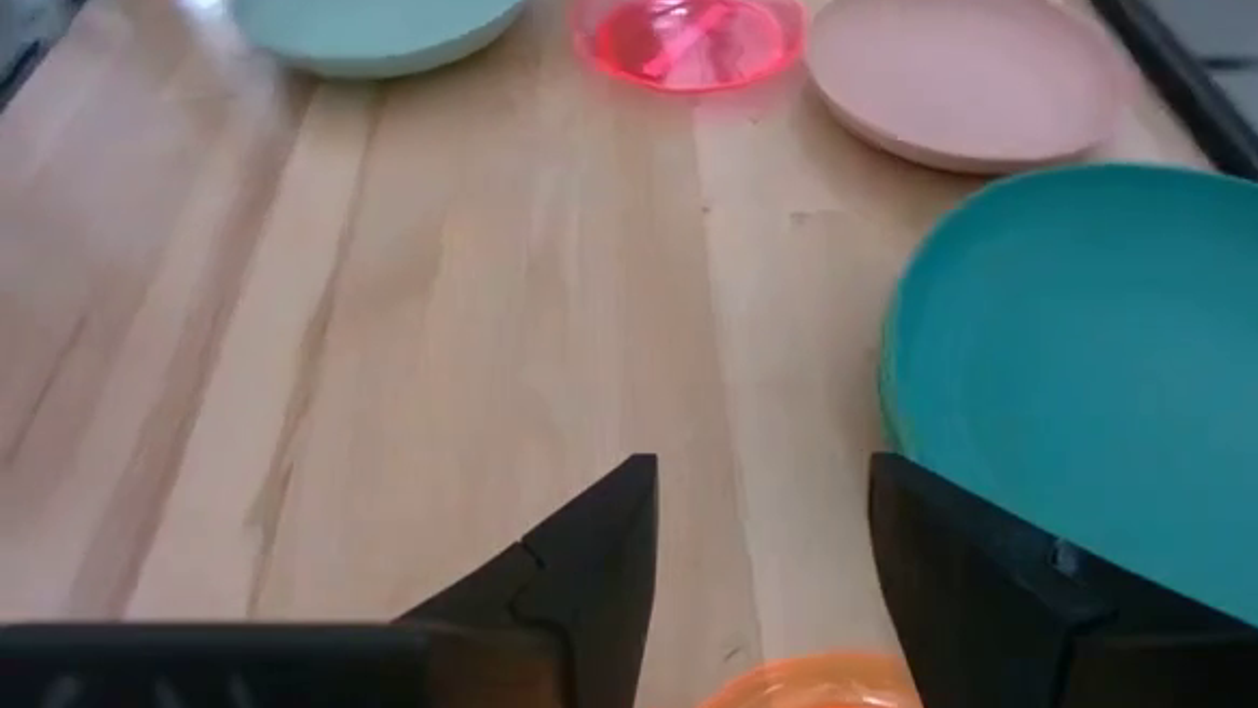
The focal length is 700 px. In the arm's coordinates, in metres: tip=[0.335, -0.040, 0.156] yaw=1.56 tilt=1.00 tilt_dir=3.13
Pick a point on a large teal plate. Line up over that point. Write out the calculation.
Large teal plate: pixel (1142, 378)
Where the gripper would land: (728, 695)
Offset right in the image ≈ 0.181 m
Offset up in the image ≈ 0.121 m
Image right, in the arm's axes = (cos(yaw), sin(yaw)) = (cos(1.56), sin(1.56)) = (0.011, 1.000)
Image up, in the arm's axes = (-sin(yaw), cos(yaw)) = (-1.000, 0.011)
Move = offset right × image right + offset up × image up = 0.181 × (0.011, 1.000) + 0.121 × (-1.000, 0.011) = (-0.119, 0.182) m
Goal = tip + move = (0.335, -0.040) + (-0.119, 0.182) = (0.216, 0.142) m
Length of the move = √((-0.119)² + 0.182²) = 0.217 m
Lined up already (within 0.02 m)? 0.217 ≥ 0.02, so no
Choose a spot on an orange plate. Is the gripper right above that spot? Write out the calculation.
Orange plate: pixel (810, 700)
Where the gripper would land: (728, 695)
Offset right in the image ≈ 0.028 m
Offset up in the image ≈ -0.002 m
Image right, in the arm's axes = (cos(yaw), sin(yaw)) = (cos(1.56), sin(1.56)) = (0.011, 1.000)
Image up, in the arm's axes = (-sin(yaw), cos(yaw)) = (-1.000, 0.011)
Move = offset right × image right + offset up × image up = 0.028 × (0.011, 1.000) + (-0.002) × (-1.000, 0.011) = (0.002, 0.028) m
Goal = tip + move = (0.335, -0.040) + (0.002, 0.028) = (0.337, -0.012) m
Length of the move = √(0.002² + 0.028²) = 0.028 m
Lined up (within 0.02 m)? 0.028 ≥ 0.02, so no
